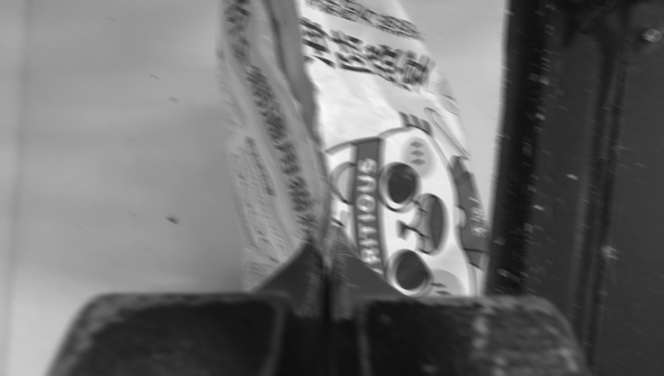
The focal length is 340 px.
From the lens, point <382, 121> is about one hundred seventy-five millimetres away.
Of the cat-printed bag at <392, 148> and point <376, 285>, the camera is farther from the cat-printed bag at <392, 148>.
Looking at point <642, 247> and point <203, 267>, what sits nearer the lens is point <642, 247>.
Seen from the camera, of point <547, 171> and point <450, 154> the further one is point <547, 171>.
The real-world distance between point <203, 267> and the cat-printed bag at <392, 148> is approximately three hundred forty-seven millimetres.
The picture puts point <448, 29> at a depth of three hundred forty-five millimetres.
